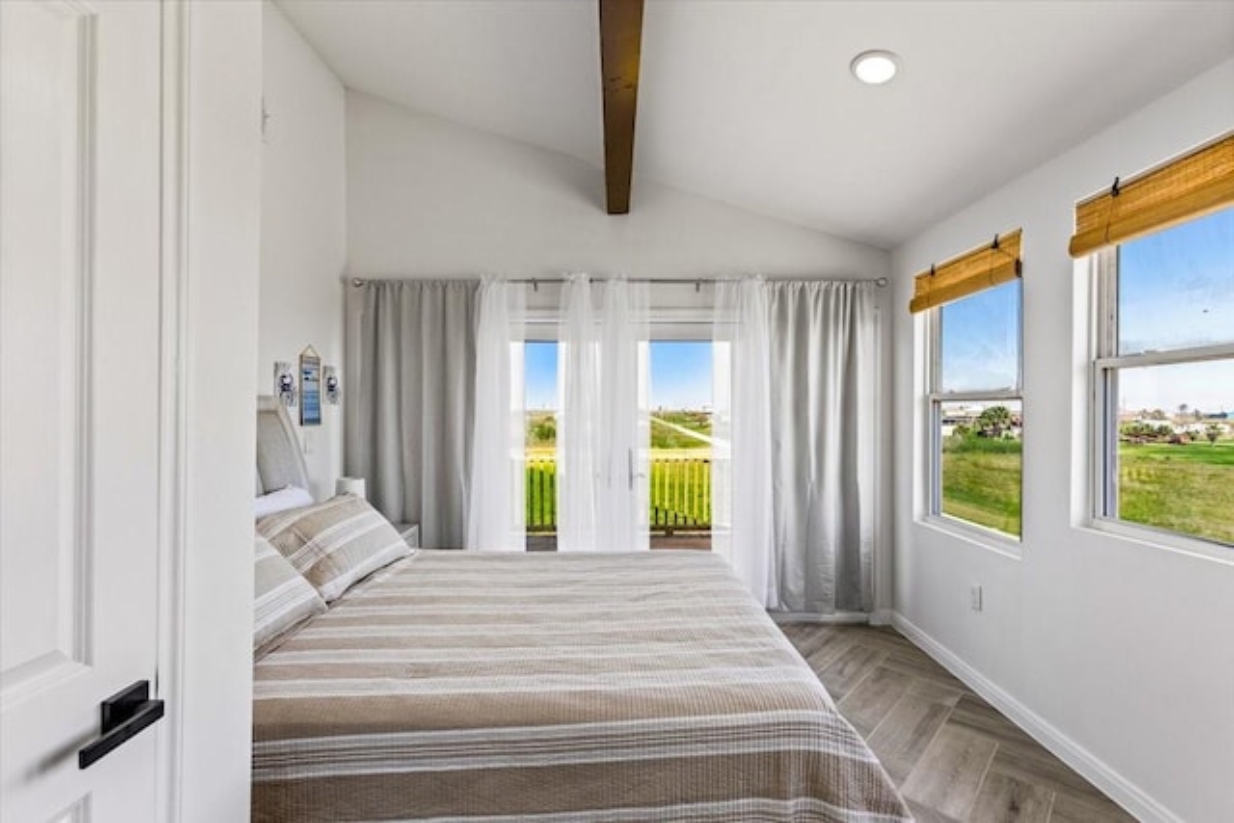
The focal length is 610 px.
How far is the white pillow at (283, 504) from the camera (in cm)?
265.3
